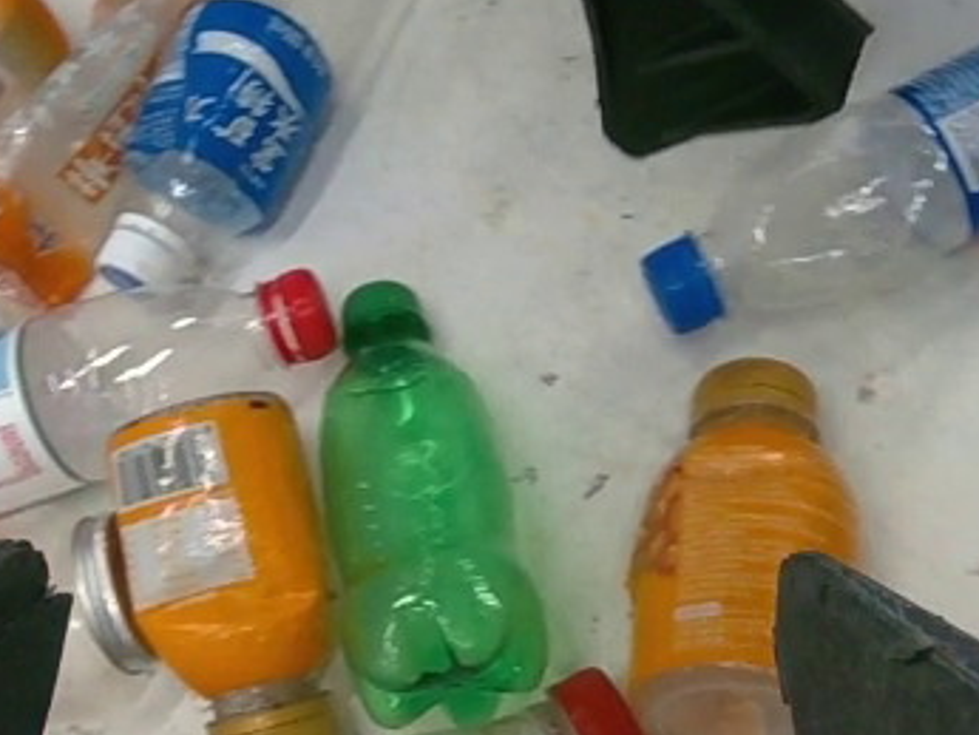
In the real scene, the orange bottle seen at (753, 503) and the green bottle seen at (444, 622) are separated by four inches, point to point.
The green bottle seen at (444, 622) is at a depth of fourteen inches.
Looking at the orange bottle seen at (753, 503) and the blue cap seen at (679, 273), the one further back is the blue cap.
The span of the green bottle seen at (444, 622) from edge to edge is two inches.
